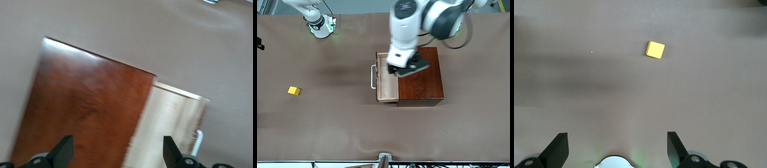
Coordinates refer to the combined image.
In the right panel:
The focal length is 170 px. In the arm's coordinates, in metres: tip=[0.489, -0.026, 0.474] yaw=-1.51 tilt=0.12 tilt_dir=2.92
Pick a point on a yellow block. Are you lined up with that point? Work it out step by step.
Yellow block: at (655, 49)
Going straight down, the gripper lands at: (629, 60)
Error right in the picture ≈ 0.091 m
Error up in the picture ≈ 0.046 m
Picture right, in the arm's axes = (cos(yaw), sin(yaw)) = (cos(-1.51), sin(-1.51)) = (0.061, -0.998)
Picture up, in the arm's axes = (-sin(yaw), cos(yaw)) = (0.998, 0.061)
Move = error right * picture right + error up * picture up = 0.091 * (0.061, -0.998) + 0.046 * (0.998, 0.061) = (0.051, -0.088) m
Goal = tip + move = (0.489, -0.026) + (0.051, -0.088) = (0.540, -0.114) m
Distance to move = sqrt(0.051^2 + (-0.088)^2) = 0.102 m
Lined up (within 0.02 m)? 0.102 >= 0.02, so no
